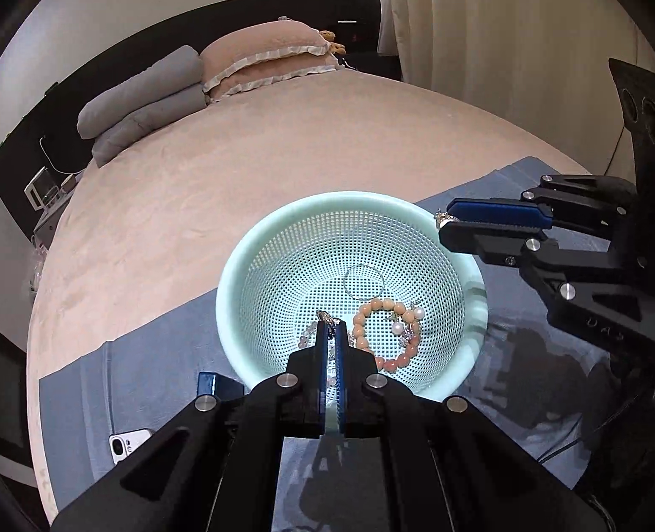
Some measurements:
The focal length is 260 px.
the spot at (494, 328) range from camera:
0.232 meters
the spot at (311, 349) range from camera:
0.102 meters
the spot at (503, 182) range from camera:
0.368 meters
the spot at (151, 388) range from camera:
0.220 meters
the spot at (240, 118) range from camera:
0.682 meters
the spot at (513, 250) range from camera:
0.094 meters
